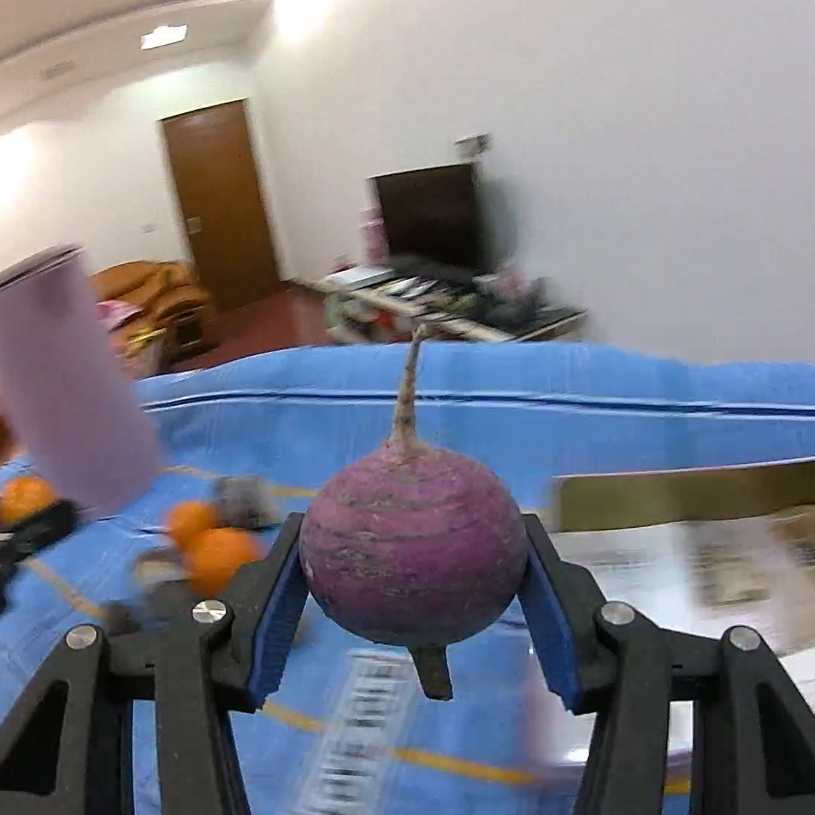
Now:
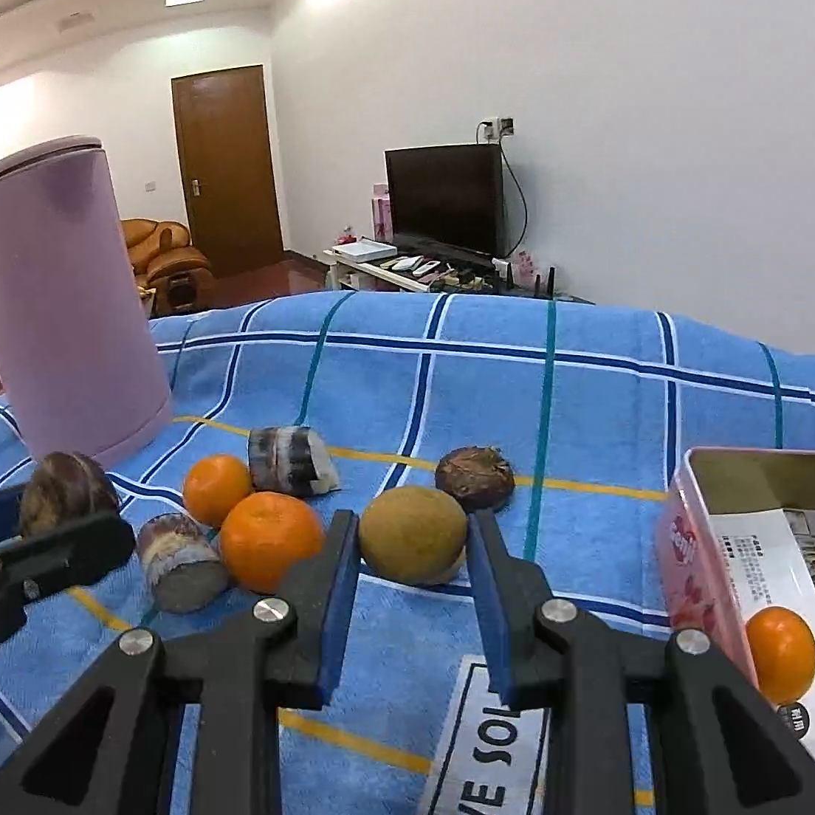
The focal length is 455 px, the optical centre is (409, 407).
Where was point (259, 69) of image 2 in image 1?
[243, 104]
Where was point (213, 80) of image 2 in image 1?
[200, 117]
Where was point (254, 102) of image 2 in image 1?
[241, 136]
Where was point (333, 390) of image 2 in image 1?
[288, 439]
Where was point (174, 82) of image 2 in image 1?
[162, 123]
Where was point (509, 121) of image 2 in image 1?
[484, 138]
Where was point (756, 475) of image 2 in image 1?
[634, 496]
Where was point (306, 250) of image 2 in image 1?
[305, 279]
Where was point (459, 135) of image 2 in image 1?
[439, 156]
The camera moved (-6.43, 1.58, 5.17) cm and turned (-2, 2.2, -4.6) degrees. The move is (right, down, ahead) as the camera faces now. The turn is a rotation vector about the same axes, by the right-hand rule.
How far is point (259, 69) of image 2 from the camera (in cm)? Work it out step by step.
Same point in image 1: (243, 104)
Lens distortion: too large to triangulate
Depth by eye ≈ 332.5 cm
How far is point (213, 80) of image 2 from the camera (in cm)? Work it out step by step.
Same point in image 1: (200, 117)
Lens distortion: too large to triangulate
Depth by eye ≈ 316.3 cm
